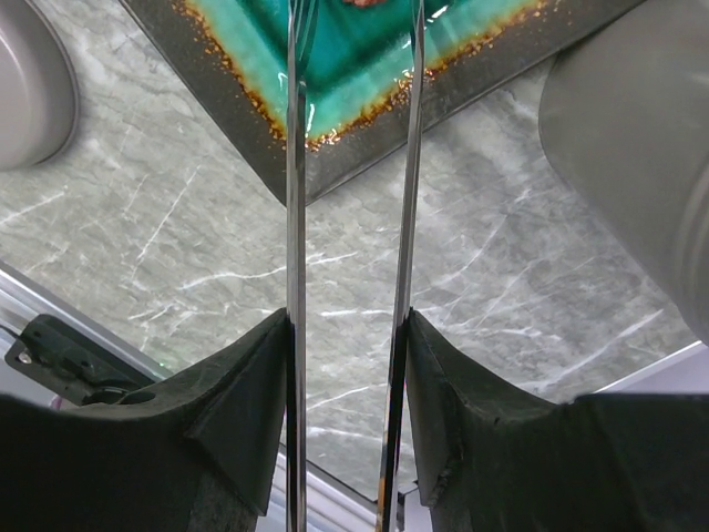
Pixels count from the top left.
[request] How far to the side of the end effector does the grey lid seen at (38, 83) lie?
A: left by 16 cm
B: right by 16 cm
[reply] A: left by 16 cm
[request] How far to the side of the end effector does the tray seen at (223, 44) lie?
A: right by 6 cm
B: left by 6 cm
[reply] B: left by 6 cm
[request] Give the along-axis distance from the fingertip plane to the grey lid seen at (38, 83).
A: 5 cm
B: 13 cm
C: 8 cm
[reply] B: 13 cm
